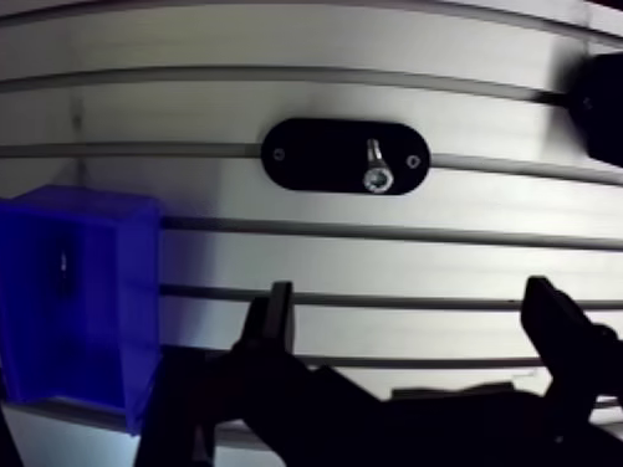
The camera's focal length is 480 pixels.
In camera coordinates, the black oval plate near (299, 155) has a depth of 11.3 inches.
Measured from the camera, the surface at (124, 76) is 11.6 inches away.
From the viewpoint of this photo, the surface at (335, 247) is 12.5 inches away.
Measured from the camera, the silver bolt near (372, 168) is 9.7 inches away.
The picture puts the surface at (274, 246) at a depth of 12.5 inches.
